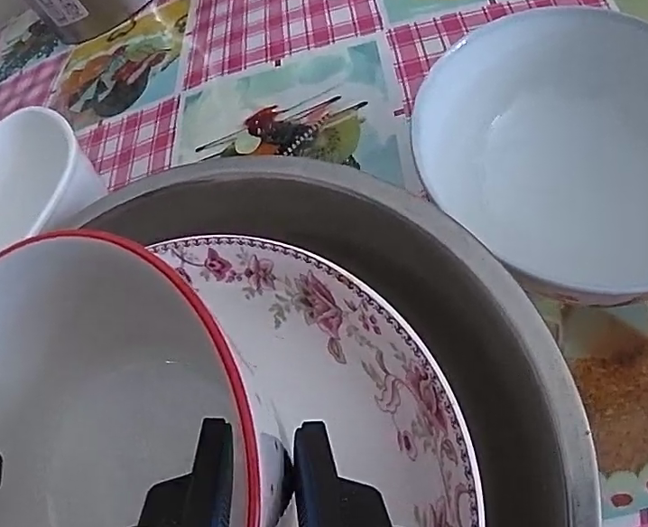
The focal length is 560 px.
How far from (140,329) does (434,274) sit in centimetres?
8.0

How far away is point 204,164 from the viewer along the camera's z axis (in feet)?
0.601

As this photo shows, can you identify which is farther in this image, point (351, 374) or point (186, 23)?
point (186, 23)

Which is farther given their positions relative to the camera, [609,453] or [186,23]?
[186,23]

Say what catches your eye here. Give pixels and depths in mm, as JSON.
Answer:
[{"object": "red-rimmed white bowl", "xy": [71, 376], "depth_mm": 154}, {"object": "round metal pan", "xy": [523, 304], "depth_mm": 125}, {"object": "pale blue bowl", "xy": [586, 159], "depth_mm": 177}, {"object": "pink floral plate", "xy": [360, 358], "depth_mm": 151}]

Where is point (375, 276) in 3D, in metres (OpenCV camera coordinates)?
(0.014, 0.003, 0.147)

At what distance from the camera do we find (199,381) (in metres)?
0.147

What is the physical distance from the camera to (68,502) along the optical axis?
5.83 inches

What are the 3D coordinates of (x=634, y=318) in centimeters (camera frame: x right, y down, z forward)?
(11.0, 1.8, 17.3)

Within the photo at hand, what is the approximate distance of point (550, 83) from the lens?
0.186 m

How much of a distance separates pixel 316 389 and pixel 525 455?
0.067 meters

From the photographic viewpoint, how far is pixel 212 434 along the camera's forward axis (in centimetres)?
10.4

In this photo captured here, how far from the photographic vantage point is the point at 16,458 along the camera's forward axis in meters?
0.143

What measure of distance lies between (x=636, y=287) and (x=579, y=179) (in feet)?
0.207

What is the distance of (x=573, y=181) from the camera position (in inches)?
6.94

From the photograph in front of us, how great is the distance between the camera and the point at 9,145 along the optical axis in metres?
0.261

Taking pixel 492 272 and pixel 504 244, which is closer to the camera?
pixel 492 272
